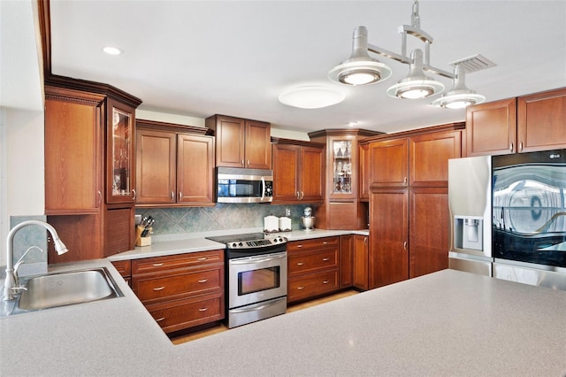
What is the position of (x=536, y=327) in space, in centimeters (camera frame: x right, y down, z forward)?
(98, 54, 123)

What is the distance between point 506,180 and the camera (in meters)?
2.71

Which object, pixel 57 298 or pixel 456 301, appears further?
pixel 57 298

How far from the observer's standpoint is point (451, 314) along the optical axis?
134 cm

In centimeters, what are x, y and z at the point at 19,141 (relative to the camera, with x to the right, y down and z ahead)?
(-188, -34, 226)

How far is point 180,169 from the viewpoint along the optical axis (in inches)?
139

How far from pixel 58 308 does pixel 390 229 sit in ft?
11.7

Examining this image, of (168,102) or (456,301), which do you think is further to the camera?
(168,102)

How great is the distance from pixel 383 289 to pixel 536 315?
649 millimetres

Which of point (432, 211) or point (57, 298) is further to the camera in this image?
point (432, 211)

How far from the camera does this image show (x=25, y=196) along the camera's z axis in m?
2.26

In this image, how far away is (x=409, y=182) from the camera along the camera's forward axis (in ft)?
12.8

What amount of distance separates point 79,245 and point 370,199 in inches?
134

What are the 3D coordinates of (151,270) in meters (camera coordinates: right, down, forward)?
(-1.23, 0.77, 2.98)

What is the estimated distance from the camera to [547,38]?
1.88 meters

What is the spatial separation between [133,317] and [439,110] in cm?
353

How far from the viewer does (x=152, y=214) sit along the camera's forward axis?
11.9 ft

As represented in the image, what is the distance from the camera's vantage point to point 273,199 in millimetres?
4328

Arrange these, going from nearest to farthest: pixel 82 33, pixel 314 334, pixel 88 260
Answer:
pixel 314 334 < pixel 82 33 < pixel 88 260

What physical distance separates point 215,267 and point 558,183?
309 centimetres

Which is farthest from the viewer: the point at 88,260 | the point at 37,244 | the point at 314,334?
the point at 88,260

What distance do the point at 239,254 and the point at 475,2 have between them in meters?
2.89

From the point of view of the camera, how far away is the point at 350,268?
181 inches
